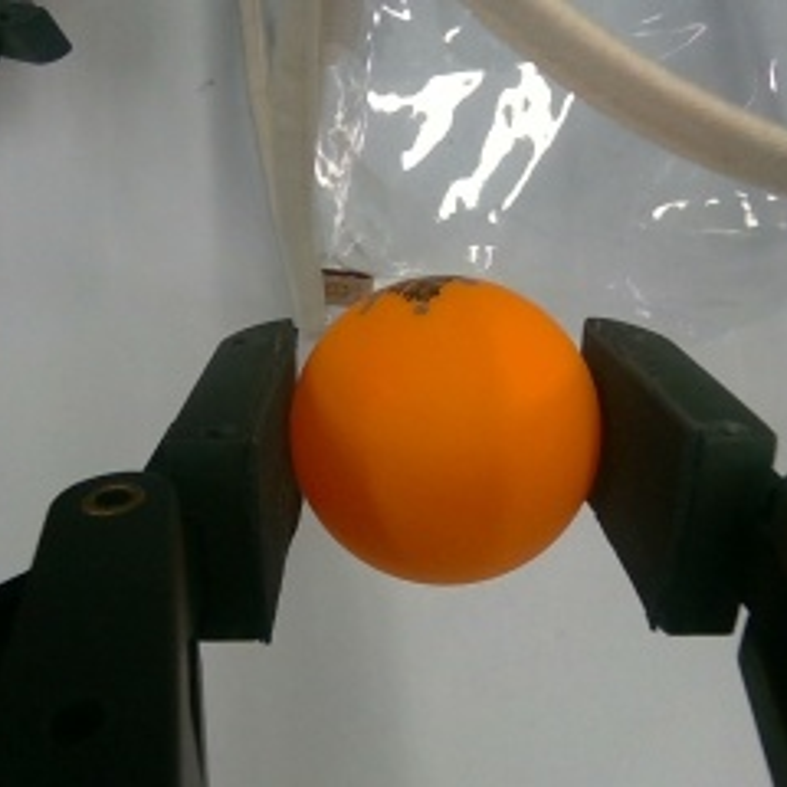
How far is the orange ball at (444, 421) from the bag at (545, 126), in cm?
25.6 centimetres
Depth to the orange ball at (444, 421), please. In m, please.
I'd estimate 0.087 metres.
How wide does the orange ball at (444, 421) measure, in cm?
About 4.1 centimetres, judging by the image.
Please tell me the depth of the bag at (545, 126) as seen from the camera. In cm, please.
The camera is 30.6 centimetres from the bag at (545, 126).
